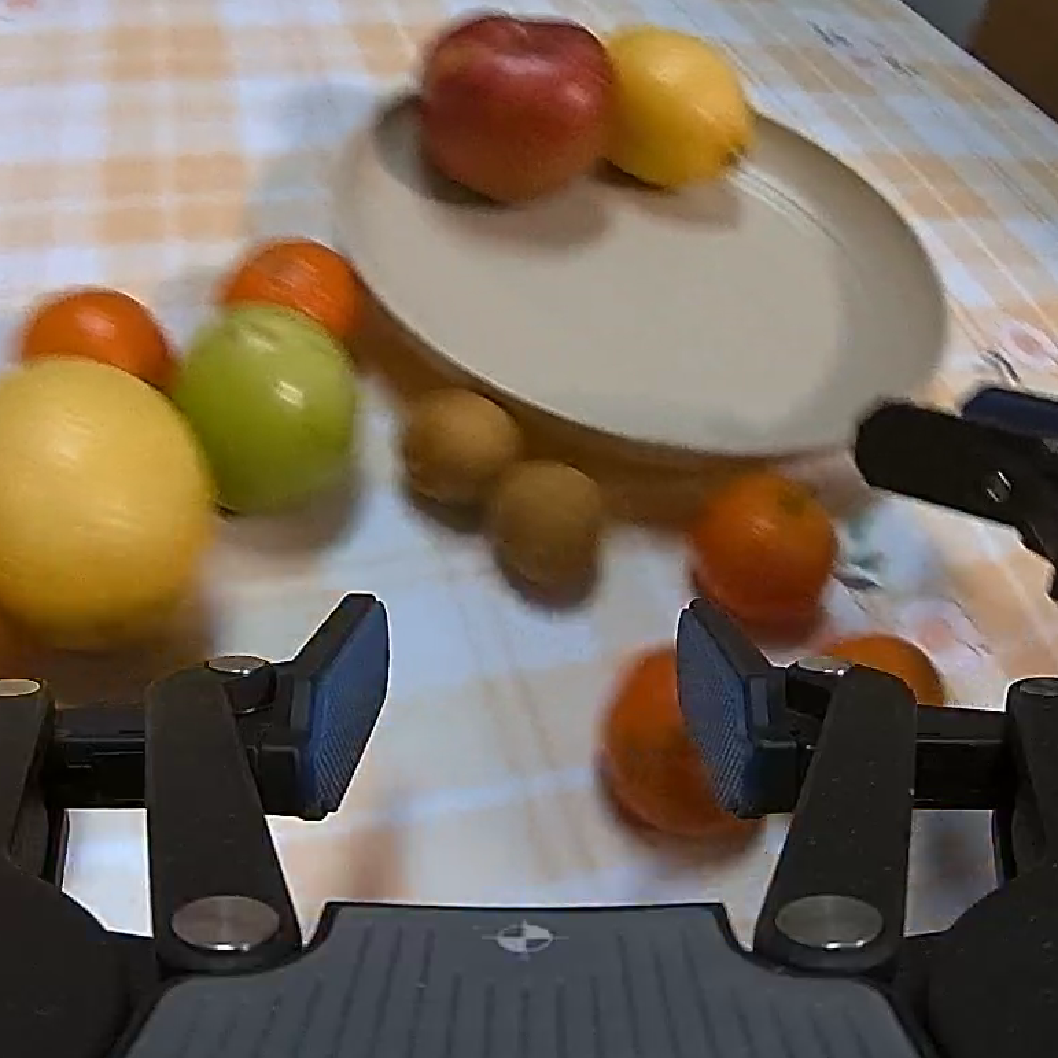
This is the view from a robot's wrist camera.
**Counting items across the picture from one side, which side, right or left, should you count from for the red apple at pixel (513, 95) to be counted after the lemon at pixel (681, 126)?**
right

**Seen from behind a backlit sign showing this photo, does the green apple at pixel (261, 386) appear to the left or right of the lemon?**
right

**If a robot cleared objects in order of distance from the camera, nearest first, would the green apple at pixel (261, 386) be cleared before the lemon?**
yes

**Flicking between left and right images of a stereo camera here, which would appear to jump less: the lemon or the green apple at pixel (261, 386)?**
the lemon

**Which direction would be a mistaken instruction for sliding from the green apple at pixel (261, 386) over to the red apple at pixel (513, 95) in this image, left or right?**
left

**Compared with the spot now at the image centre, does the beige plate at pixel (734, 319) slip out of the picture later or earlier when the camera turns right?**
later

